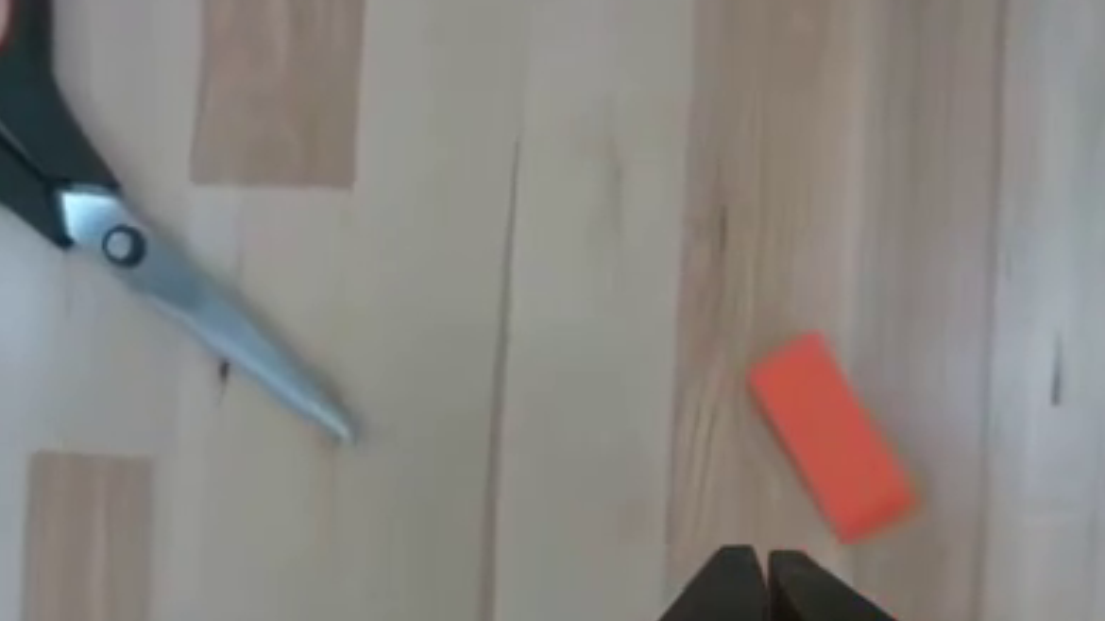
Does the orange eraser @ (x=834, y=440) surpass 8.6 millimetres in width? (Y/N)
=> Y
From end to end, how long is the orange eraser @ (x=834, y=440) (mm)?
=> 50 millimetres
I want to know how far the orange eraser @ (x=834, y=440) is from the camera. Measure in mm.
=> 223 millimetres
